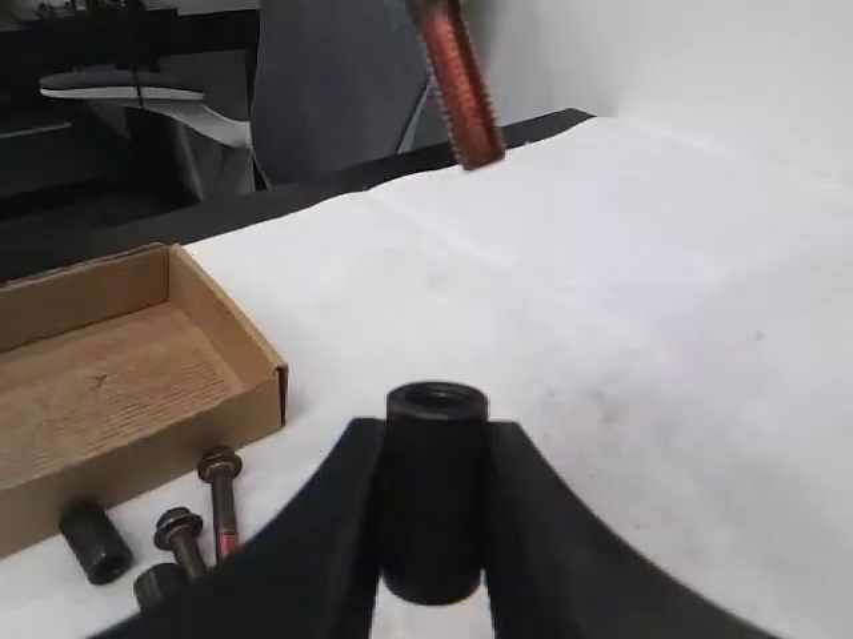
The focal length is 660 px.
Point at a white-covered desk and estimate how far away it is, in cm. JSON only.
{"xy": [640, 266], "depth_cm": 51.5}
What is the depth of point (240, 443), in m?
0.333
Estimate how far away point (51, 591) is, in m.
0.266
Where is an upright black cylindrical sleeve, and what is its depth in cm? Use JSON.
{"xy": [433, 506], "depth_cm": 10.4}
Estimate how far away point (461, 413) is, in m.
0.104
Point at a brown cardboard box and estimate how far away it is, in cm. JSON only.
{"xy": [233, 340], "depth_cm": 37.1}
